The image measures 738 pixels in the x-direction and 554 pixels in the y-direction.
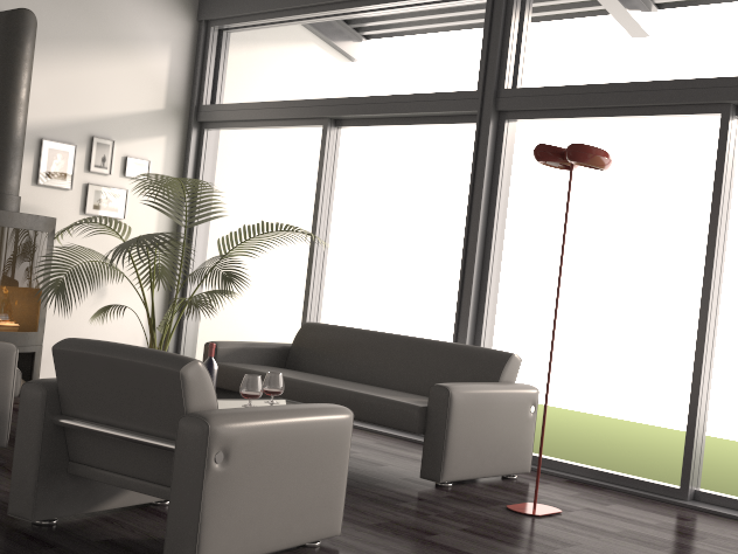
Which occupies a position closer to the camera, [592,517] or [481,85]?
[592,517]

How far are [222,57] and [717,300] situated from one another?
16.4 feet

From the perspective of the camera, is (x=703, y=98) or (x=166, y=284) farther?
(x=166, y=284)

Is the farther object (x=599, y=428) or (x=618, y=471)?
(x=599, y=428)

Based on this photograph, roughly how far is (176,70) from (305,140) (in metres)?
1.53

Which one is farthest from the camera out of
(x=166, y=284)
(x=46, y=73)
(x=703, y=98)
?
(x=166, y=284)

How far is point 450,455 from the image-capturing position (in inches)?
211

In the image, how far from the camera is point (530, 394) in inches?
230

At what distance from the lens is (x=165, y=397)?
3.53m

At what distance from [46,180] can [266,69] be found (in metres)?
2.40

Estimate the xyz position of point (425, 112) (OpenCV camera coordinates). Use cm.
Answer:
(39, -112, 709)

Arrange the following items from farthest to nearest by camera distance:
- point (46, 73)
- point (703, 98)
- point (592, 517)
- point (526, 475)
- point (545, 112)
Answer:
point (46, 73), point (545, 112), point (526, 475), point (703, 98), point (592, 517)

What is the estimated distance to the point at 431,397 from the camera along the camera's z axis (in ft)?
17.7

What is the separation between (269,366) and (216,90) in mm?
3052

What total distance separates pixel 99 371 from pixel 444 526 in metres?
1.69

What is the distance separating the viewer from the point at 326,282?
10233 millimetres

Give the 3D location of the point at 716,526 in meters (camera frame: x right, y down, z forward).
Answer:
(1.74, 1.25, 5.06)

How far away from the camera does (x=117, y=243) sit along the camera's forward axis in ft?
28.0

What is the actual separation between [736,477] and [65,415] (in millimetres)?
4635

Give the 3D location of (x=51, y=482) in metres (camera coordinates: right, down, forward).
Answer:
(-1.16, 0.75, 3.87)

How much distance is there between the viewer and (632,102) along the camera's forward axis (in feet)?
19.6

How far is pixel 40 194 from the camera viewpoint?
805cm

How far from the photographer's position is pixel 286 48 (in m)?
9.66
